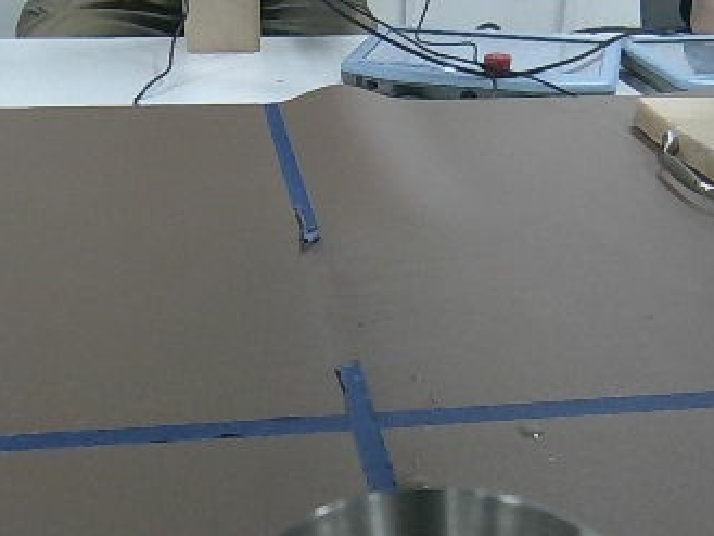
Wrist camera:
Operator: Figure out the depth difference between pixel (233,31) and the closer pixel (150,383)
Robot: 90.4 centimetres
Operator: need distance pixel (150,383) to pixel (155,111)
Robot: 35.3 centimetres
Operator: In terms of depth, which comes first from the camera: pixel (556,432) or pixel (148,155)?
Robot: pixel (556,432)
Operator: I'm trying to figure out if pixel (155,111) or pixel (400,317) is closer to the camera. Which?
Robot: pixel (400,317)
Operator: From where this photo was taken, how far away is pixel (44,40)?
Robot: 131.8 centimetres
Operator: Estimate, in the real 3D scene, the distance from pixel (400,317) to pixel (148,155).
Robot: 24.7 centimetres
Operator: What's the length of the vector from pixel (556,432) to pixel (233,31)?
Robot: 101.5 centimetres
